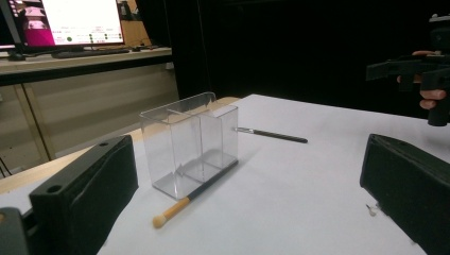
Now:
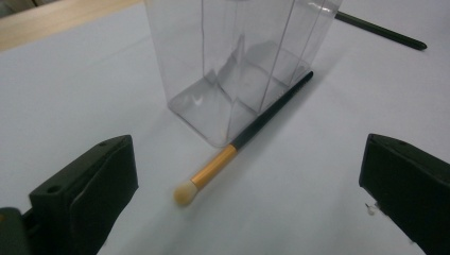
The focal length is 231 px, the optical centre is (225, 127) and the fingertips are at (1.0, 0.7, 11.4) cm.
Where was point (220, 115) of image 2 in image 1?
[181, 185]
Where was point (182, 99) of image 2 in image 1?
[160, 181]
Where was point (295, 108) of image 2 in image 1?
[227, 179]
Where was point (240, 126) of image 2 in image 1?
[192, 189]
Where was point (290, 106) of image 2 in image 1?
[224, 178]
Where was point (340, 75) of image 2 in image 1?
[255, 160]
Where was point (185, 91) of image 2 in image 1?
[162, 178]
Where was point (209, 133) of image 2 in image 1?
[175, 195]
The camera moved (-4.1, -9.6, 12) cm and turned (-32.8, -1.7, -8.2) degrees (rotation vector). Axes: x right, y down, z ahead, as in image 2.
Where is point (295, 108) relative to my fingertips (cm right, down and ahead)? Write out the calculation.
In image 1: (227, 179)
Lens distortion: small
Corrected for the turn = (227, 179) rotated by (32.8, 1.7, 8.2) degrees = (236, 43)
Shift in y = 43 - 108 = -65 px
Pixels from centre = 43 - 127 = -84 px
Depth = (focal length * move down - pixels from centre * move ahead) / shift = (231 * (-9.6) - (-84) * 12) / (-65) = (-2217.6 - (-1008)) / (-65) = -1209.6 / (-65) = 18.6 cm
Right of the camera = (x - centre x) * depth / focal length = (295 - 225) * 18.6 / 231 = 5.6 cm
Down from the camera = (y - centre y) * depth / focal length = (108 - 127) * 18.6 / 231 = -1.5 cm
Offset = (right, down, depth) - fingertips = (5.6, -1.5, 18.6) - (1.0, 0.7, 11.4) = (4.6, -2.2, 7.2) cm
If I closed now, would that point be between the fingertips? no
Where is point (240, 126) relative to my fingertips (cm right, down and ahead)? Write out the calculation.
In image 1: (192, 189)
Lens distortion: small
Corrected for the turn = (192, 189) rotated by (32.8, 1.7, 8.2) degrees = (200, 48)
Shift in y = 48 - 126 = -78 px
Pixels from centre = 48 - 127 = -79 px
Depth = (focal length * move down - pixels from centre * move ahead) / shift = (231 * (-9.6) - (-79) * 12) / (-78) = (-2217.6 - (-948)) / (-78) = -1269.6 / (-78) = 16.3 cm
Right of the camera = (x - centre x) * depth / focal length = (240 - 225) * 16.3 / 231 = 1.1 cm
Down from the camera = (y - centre y) * depth / focal length = (126 - 127) * 16.3 / 231 = -0.1 cm
Offset = (right, down, depth) - fingertips = (1.1, -0.1, 16.3) - (1.0, 0.7, 11.4) = (0.1, -0.8, 4.9) cm
If I closed now, would that point be between the fingertips? no
